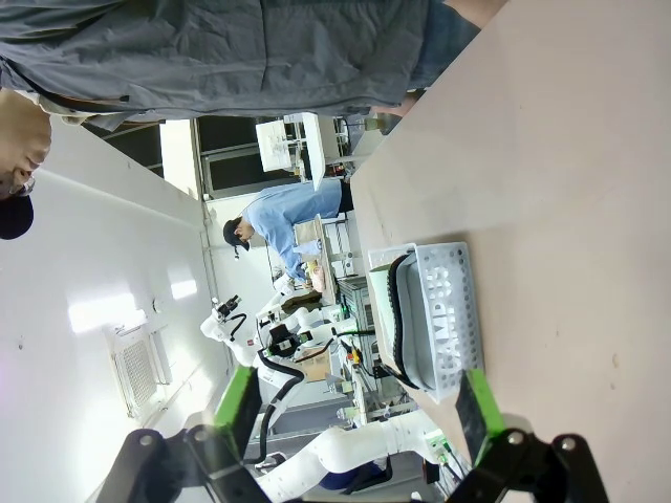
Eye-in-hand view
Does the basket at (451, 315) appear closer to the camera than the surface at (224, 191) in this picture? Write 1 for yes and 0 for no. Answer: 1
